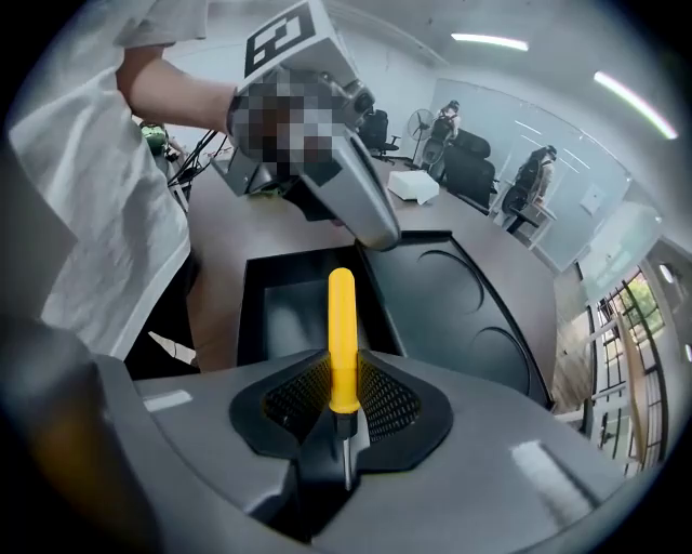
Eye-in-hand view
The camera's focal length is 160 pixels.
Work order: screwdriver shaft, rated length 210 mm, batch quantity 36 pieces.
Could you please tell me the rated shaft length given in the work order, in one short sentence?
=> The rated shaft length is 210 mm.
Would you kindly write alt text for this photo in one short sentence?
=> A gripper holds a yellow-handled screwdriver in front of a black tray on a table in an office.
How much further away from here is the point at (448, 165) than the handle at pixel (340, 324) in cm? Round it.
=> Around 82cm.
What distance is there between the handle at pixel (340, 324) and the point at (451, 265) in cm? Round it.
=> Around 15cm.
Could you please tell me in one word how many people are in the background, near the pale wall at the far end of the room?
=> Two
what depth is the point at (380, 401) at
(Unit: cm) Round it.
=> Around 7cm.
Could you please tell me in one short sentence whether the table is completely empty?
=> No, there is a black tray on the table, among other things.
